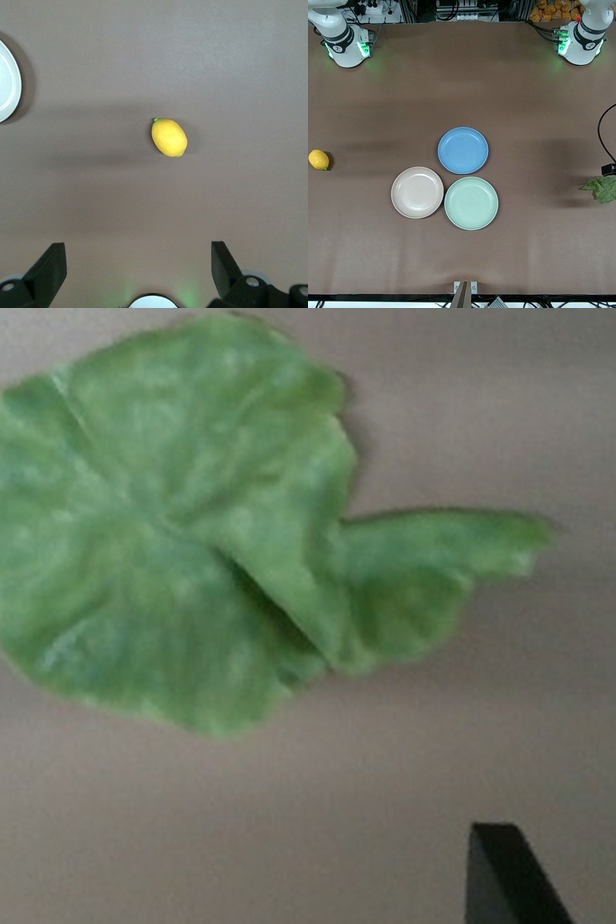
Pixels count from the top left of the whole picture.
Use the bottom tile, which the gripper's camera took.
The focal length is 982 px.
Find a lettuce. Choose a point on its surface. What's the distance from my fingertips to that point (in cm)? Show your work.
Where the fingertips would meet: pixel (181, 871), depth ≈ 16.4 cm
Lettuce: pixel (197, 523), depth ≈ 25.0 cm
Forward = object depth - fingertip depth = 25.0 - 16.4 = 8.6 cm
Right of the fingertips ≈ -0.1 cm
Down from the fingertips ≈ -5.6 cm
Distance = √(forward² + right² + down²) = √(8.6² + (-0.1)² + (-5.6)²) = 10.3 cm
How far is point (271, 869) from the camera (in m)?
0.284
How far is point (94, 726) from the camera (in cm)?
27.6
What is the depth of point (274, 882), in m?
0.285
